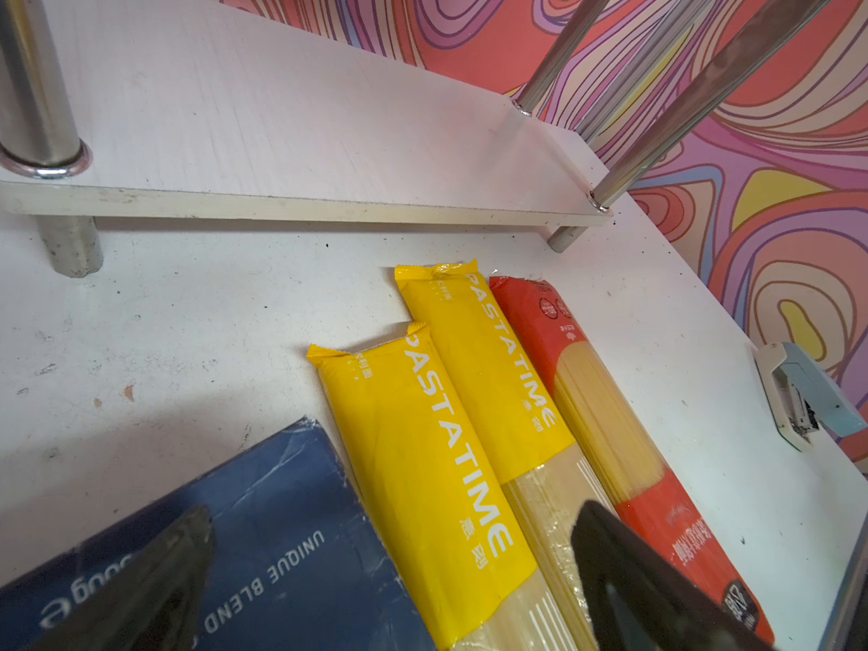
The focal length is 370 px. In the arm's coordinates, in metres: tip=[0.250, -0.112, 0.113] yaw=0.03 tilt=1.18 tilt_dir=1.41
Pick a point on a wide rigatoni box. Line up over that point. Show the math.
Wide rigatoni box: at (261, 535)
Spot straight below the gripper: (345, 549)
Offset right in the image ≈ -0.027 m
Offset up in the image ≈ 0.002 m
Image right, in the arm's axes = (cos(yaw), sin(yaw)) = (cos(0.03), sin(0.03)) = (1.000, 0.030)
Image up, in the arm's axes = (-sin(yaw), cos(yaw)) = (-0.030, 1.000)
Move = offset right × image right + offset up × image up = -0.027 × (1.000, 0.030) + 0.002 × (-0.030, 1.000) = (-0.027, 0.001) m
New position = tip + move = (0.250, -0.112) + (-0.027, 0.001) = (0.223, -0.111) m
Distance to move = √((-0.027)² + 0.001²) = 0.027 m
Lined up already (within 0.02 m)? 0.027 ≥ 0.02, so no
